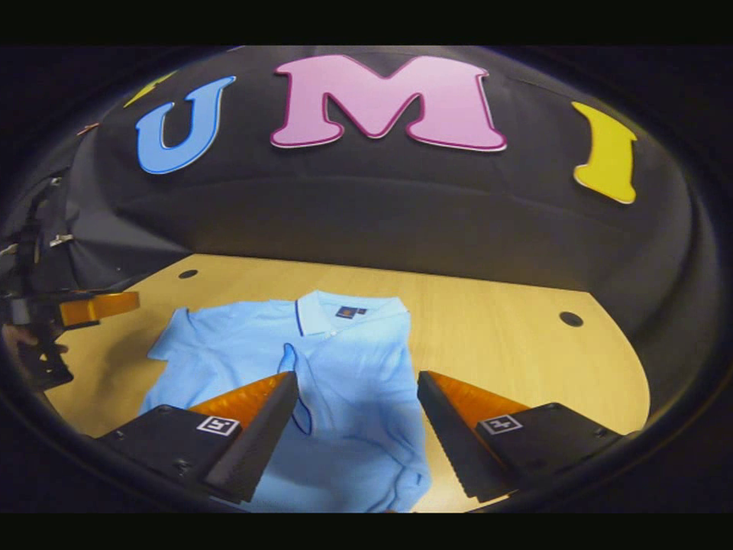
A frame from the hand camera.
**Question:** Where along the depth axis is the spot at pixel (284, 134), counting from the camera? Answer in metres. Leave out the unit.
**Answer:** 0.324

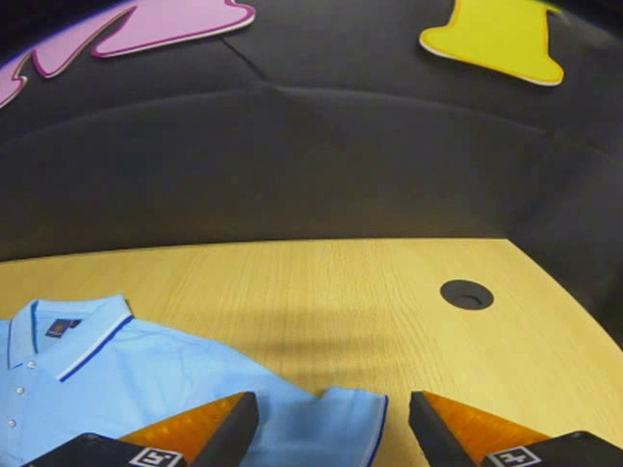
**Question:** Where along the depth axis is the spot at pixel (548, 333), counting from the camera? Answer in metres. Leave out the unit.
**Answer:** 0.218

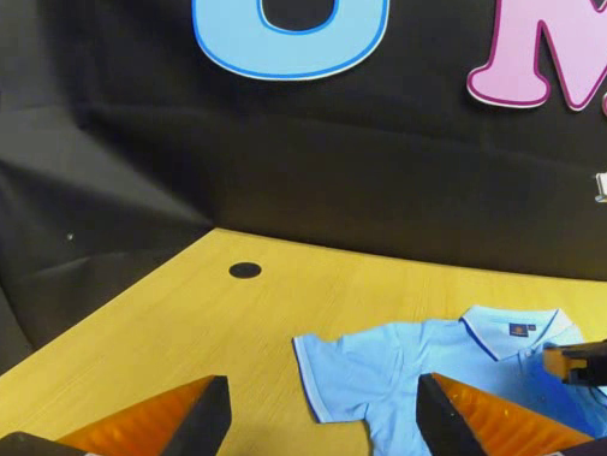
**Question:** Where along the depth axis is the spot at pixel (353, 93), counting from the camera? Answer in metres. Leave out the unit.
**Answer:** 0.486

